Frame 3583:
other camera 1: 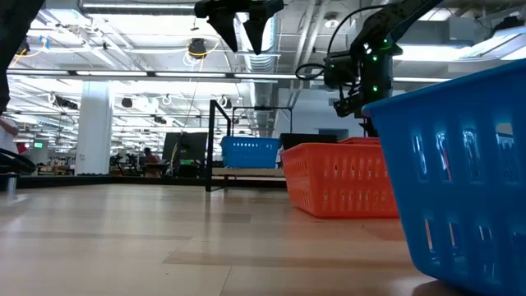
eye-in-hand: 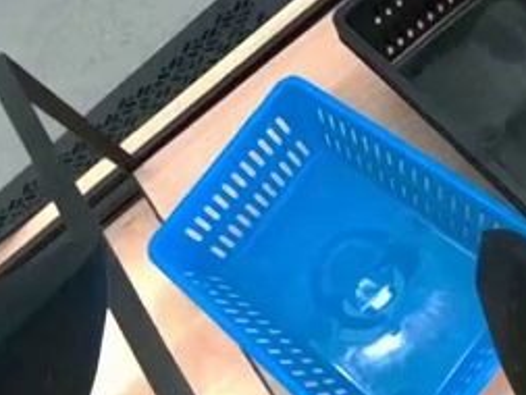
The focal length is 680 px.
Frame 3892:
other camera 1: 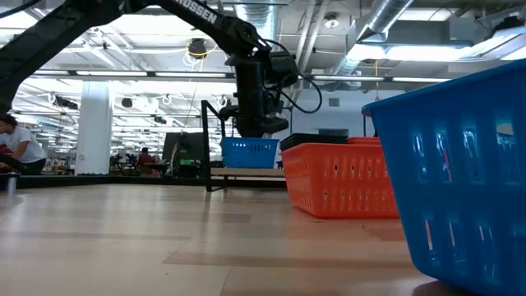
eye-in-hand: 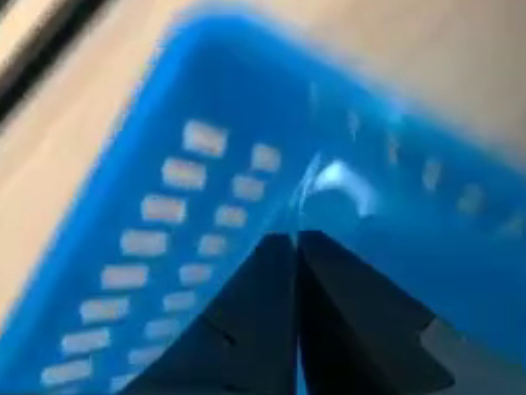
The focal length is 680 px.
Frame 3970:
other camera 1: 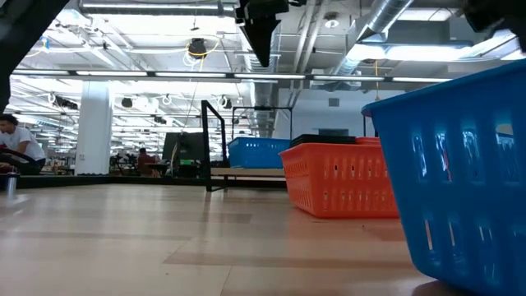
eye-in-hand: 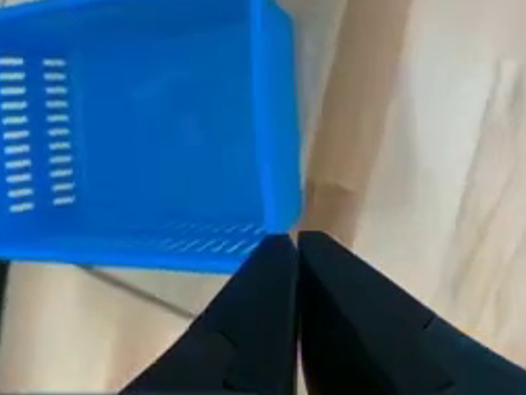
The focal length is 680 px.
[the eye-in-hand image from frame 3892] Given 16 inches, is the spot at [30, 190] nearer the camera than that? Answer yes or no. Yes
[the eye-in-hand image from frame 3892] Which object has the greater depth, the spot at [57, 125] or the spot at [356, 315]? The spot at [57, 125]
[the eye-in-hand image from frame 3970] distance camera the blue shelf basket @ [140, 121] 13.1 inches
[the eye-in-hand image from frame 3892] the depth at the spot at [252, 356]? 2.6 inches
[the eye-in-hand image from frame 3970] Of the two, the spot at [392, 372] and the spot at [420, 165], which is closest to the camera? The spot at [392, 372]
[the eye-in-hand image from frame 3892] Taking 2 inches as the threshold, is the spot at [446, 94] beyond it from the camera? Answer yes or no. Yes
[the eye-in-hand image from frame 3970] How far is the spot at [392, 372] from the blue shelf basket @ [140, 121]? 11.1 inches
